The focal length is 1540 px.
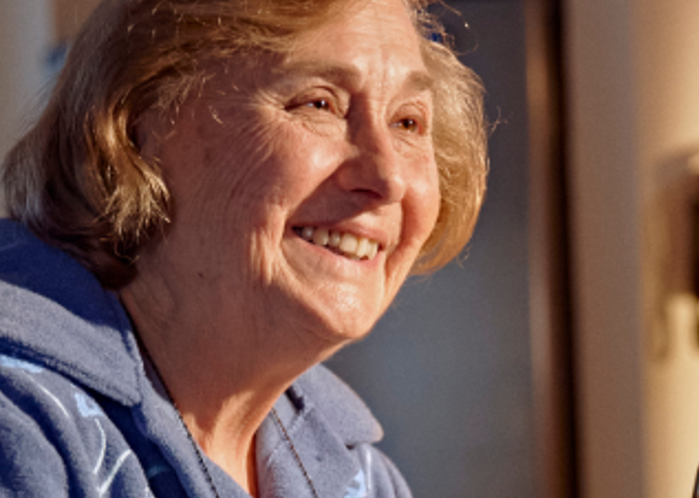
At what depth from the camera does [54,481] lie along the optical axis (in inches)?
42.2

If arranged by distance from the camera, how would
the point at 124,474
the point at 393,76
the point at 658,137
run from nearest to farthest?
the point at 124,474 → the point at 393,76 → the point at 658,137

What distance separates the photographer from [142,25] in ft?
4.23

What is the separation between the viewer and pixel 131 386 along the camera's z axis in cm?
117

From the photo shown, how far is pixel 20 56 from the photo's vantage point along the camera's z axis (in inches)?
176

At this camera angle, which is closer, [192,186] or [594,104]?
[192,186]

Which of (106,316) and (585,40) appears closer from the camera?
(106,316)

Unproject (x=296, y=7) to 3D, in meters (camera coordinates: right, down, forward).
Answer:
(-0.04, -0.20, 1.29)

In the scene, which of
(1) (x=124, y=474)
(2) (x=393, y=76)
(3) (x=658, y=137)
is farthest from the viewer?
(3) (x=658, y=137)

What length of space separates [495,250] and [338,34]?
1.96m

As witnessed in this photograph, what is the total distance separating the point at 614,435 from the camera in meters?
3.19

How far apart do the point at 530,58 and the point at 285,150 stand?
196 centimetres

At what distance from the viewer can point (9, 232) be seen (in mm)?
1283

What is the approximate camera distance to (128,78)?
1.28 metres

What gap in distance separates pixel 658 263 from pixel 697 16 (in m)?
0.53

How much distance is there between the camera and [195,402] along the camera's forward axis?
127 centimetres

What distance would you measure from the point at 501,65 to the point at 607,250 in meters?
0.44

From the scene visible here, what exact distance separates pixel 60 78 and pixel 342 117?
0.24m

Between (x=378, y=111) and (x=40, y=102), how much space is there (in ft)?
1.07

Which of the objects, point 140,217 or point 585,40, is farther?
point 585,40

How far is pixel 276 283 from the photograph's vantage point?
4.12ft

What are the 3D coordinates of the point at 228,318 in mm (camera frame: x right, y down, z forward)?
(-97, 56, 1257)

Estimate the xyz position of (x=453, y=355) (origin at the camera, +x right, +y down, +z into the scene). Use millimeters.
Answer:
(225, 233, 3348)
